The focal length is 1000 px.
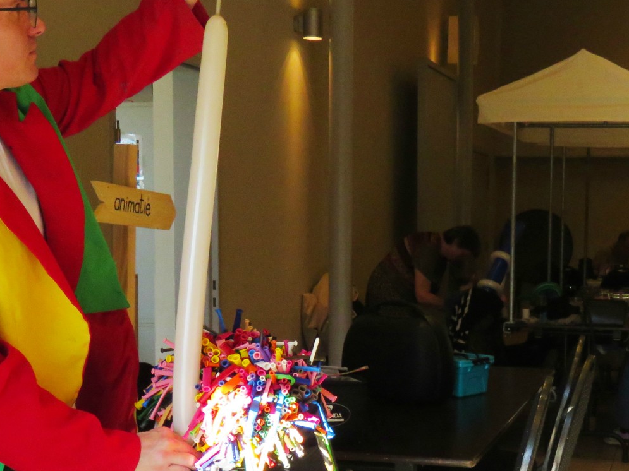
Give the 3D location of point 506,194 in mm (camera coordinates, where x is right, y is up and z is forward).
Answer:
(2388, 523, 12313)

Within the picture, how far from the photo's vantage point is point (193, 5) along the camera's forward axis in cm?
171

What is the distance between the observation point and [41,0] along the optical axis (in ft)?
11.9

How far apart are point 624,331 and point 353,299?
2.01m

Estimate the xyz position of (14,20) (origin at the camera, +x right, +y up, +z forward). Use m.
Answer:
(-0.40, 0.29, 1.45)

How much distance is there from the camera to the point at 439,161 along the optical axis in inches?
338

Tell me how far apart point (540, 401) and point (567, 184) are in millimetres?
10059

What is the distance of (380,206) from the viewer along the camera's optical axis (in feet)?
25.5

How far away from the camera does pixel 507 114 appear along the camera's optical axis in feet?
18.7

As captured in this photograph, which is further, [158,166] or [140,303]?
[140,303]

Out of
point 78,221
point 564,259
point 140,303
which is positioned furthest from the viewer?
point 140,303

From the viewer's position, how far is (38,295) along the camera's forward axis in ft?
4.60

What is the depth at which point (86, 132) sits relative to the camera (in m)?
3.90

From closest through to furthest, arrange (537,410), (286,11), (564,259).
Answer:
(537,410)
(286,11)
(564,259)

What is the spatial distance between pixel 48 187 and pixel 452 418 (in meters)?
1.75

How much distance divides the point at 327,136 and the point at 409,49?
2.01 m

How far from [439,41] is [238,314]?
8.33m

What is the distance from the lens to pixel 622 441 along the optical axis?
533cm

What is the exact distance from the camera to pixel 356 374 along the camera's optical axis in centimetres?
344

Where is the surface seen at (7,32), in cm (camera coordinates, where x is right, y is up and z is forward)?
(-41, 27, 143)

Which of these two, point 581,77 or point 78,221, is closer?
point 78,221

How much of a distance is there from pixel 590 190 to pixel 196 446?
11446 millimetres

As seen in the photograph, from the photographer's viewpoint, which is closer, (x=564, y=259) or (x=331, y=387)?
(x=331, y=387)
